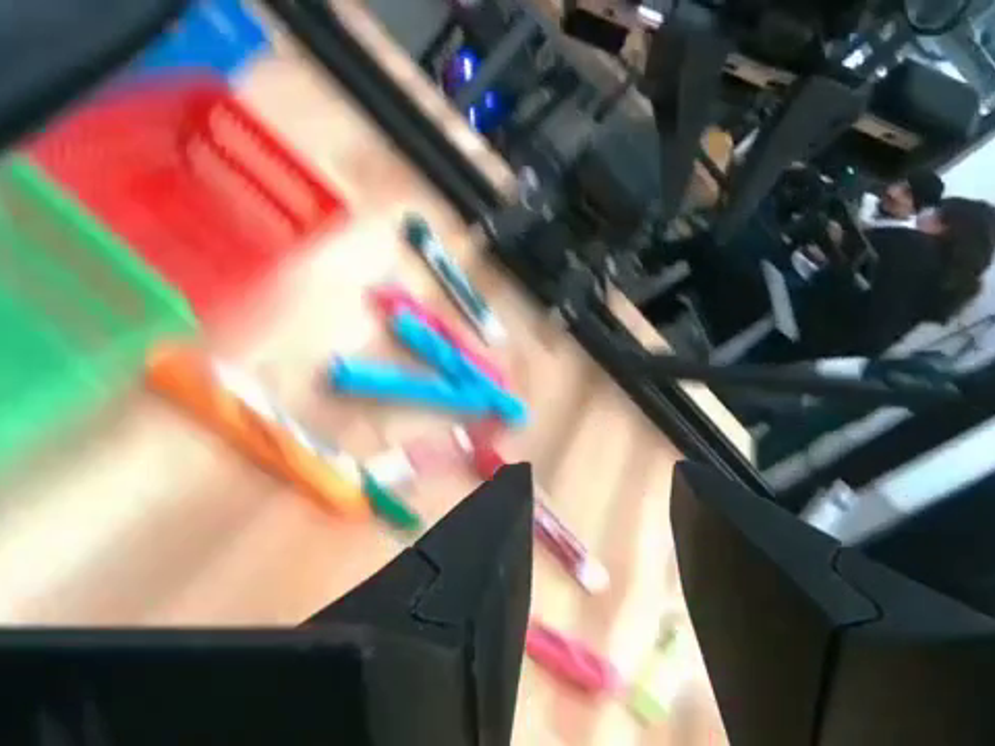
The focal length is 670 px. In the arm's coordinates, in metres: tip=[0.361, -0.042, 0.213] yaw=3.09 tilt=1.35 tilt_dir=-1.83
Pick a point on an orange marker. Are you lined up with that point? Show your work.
Orange marker: at (222, 400)
Spot straight below the gripper: below the picture
Gap right in the picture ~ -0.042 m
Gap up in the picture ~ 0.172 m
Picture right, in the arm's axes = (cos(yaw), sin(yaw)) = (cos(3.09), sin(3.09)) = (-0.999, 0.052)
Picture up, in the arm's axes = (-sin(yaw), cos(yaw)) = (-0.052, -0.999)
Move = gap right * picture right + gap up * picture up = -0.042 * (-0.999, 0.052) + 0.172 * (-0.052, -0.999) = (0.033, -0.174) m
Target = tip + move = (0.361, -0.042) + (0.033, -0.174) = (0.394, -0.216) m
Length of the move = sqrt(0.033**2 + (-0.174)**2) = 0.177 m
Lined up (within 0.02 m)? 0.177 >= 0.02, so no
